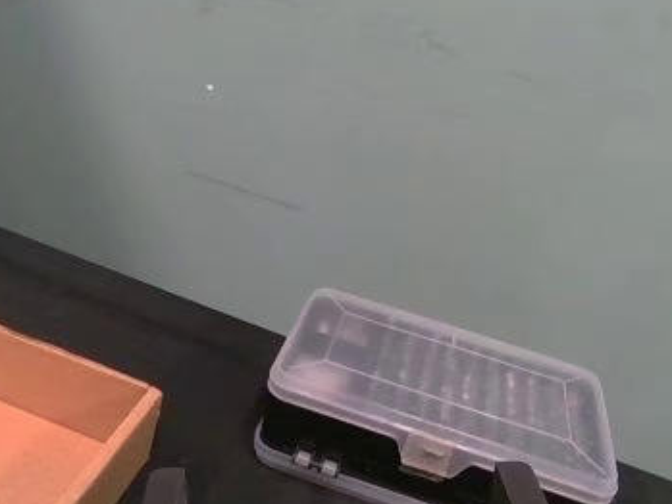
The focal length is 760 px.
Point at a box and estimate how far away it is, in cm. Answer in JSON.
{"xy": [397, 406], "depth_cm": 34.1}
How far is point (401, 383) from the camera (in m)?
0.35
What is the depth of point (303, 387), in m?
0.33
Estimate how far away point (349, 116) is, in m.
0.66
